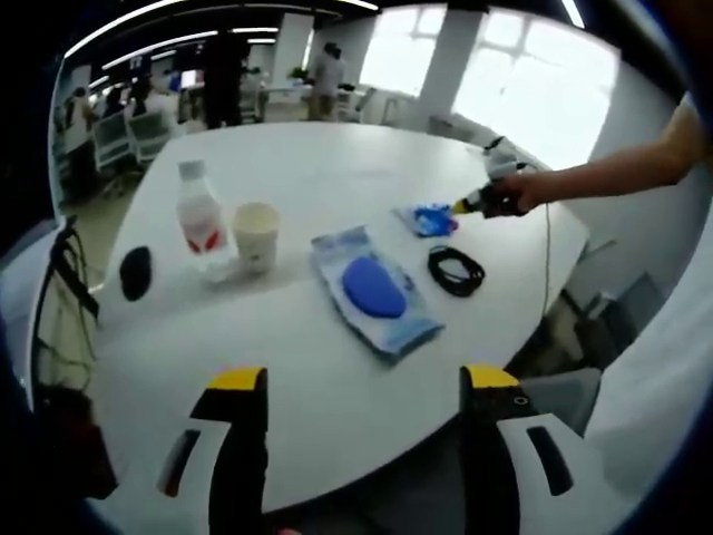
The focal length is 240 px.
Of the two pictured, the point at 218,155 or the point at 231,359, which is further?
the point at 218,155

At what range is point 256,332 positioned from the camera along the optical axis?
0.854 feet

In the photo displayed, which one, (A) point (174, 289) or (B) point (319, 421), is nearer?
(B) point (319, 421)

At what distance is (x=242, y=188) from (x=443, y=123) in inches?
93.25

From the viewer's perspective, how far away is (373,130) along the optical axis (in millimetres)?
1056

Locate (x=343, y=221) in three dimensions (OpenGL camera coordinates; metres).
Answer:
(-0.039, 0.089, -0.453)

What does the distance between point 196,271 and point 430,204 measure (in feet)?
1.788

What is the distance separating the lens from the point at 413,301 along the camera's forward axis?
0.347 metres

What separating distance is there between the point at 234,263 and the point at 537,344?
6.186ft

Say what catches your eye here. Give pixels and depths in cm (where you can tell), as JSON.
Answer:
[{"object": "clear bottle", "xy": [201, 221]}, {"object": "paper cup", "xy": [255, 235], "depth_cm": 26.3}, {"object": "coiled black cable", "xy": [456, 270]}, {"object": "larger blue wet-wipe pack", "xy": [373, 290], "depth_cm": 33.6}, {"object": "black computer mouse", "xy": [135, 272]}]

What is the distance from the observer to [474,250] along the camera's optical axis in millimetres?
493

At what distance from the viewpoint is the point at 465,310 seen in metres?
0.361

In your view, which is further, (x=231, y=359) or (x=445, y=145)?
(x=445, y=145)

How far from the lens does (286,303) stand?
0.985 ft

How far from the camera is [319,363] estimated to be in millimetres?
254

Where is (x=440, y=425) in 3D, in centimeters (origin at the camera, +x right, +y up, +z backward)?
(9.2, -18.8, -22.6)

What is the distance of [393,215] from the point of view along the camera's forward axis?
0.509 meters

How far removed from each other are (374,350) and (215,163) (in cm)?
64.4
